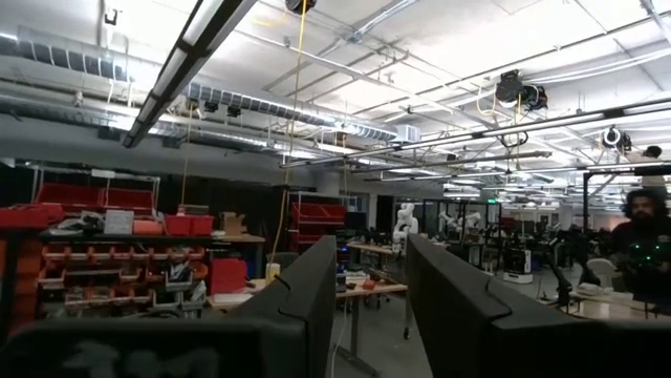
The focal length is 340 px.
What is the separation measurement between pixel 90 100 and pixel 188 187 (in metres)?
1.605

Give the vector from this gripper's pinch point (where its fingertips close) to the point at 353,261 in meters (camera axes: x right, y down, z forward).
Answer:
(0.229, 0.974, 4.704)

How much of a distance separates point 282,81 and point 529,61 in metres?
2.794

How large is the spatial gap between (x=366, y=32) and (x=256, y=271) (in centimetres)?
334.2

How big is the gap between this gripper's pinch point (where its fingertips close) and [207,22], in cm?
201.9

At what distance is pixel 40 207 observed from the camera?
2.208 m

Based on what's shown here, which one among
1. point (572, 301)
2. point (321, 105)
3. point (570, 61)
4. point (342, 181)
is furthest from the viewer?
point (342, 181)

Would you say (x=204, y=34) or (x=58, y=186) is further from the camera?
(x=58, y=186)

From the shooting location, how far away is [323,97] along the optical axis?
190.15 inches

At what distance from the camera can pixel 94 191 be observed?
3849 mm

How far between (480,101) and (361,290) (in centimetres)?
302.7

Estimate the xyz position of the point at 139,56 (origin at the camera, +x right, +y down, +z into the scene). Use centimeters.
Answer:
(-205.0, -141.0, 349.6)

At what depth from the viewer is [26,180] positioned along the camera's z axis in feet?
12.100

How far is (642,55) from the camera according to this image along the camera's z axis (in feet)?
10.675

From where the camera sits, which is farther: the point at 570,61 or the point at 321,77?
the point at 321,77

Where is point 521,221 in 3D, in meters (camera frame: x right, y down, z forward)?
(3.016, 0.476, 5.506)

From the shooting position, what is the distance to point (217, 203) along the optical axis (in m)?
5.143

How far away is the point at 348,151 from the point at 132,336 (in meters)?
5.811

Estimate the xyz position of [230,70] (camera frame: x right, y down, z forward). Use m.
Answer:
(-1.254, -1.418, 3.963)

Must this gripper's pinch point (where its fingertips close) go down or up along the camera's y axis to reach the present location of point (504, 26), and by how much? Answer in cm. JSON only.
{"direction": "up", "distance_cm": 151.3}

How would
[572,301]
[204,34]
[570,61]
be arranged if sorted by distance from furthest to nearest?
[570,61] → [572,301] → [204,34]

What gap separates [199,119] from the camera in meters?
4.836

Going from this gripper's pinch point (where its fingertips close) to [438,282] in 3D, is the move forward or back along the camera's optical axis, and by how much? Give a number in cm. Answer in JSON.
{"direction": "back", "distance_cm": 3.1}

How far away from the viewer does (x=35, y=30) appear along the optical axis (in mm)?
2927

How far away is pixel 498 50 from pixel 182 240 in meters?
3.403

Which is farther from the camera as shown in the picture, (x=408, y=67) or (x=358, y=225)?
(x=358, y=225)

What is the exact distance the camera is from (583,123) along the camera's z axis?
2.948 m
